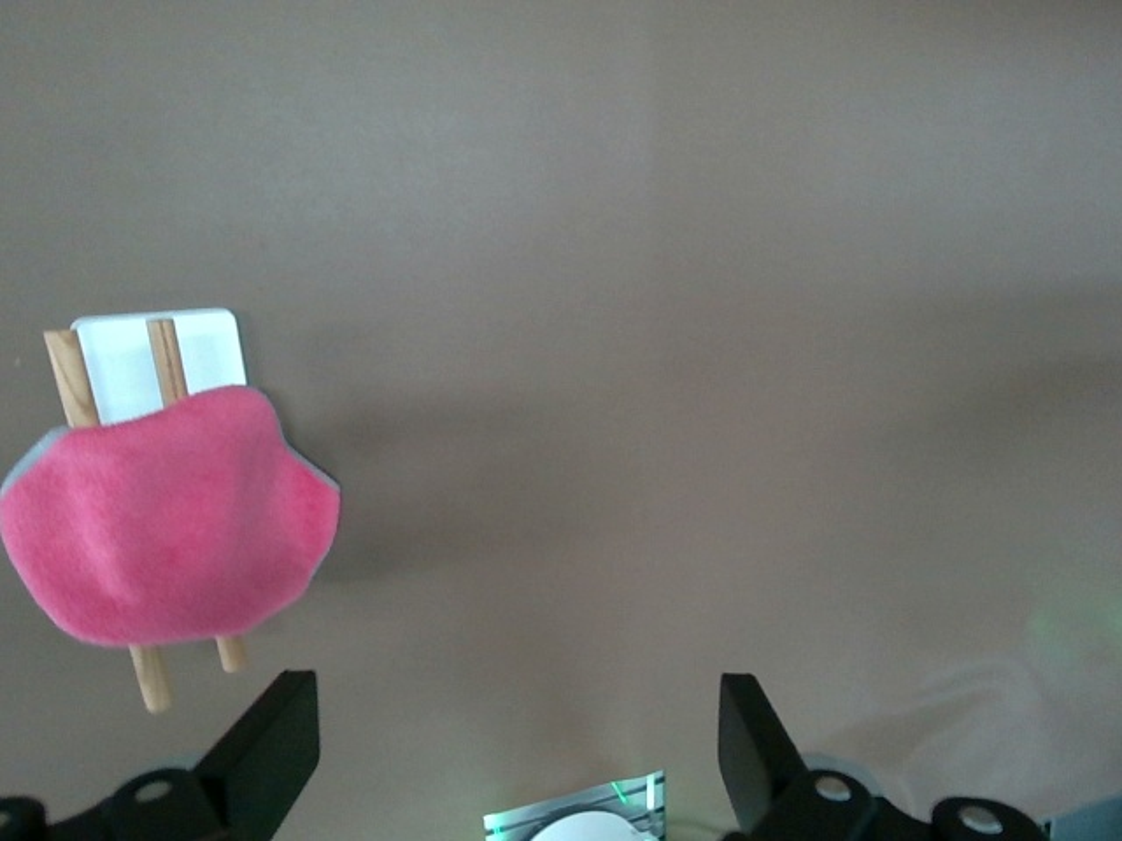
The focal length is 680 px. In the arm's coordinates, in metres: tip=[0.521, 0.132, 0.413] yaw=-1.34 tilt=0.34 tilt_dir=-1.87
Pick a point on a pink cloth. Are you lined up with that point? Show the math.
Pink cloth: pixel (177, 524)
Going straight down, the gripper lands at: (401, 382)
Offset right in the picture ≈ -0.145 m
Offset up in the picture ≈ -0.051 m
Picture right, in the arm's axes = (cos(yaw), sin(yaw)) = (cos(-1.34), sin(-1.34)) = (0.229, -0.973)
Picture up, in the arm's axes = (-sin(yaw), cos(yaw)) = (0.973, 0.229)
Move = offset right × picture right + offset up × picture up = -0.145 × (0.229, -0.973) + (-0.051) × (0.973, 0.229) = (-0.083, 0.129) m
New position = tip + move = (0.521, 0.132) + (-0.083, 0.129) = (0.438, 0.261) m
Length of the move = √((-0.083)² + 0.129²) = 0.153 m
Lined up (within 0.02 m)? 0.153 ≥ 0.02, so no
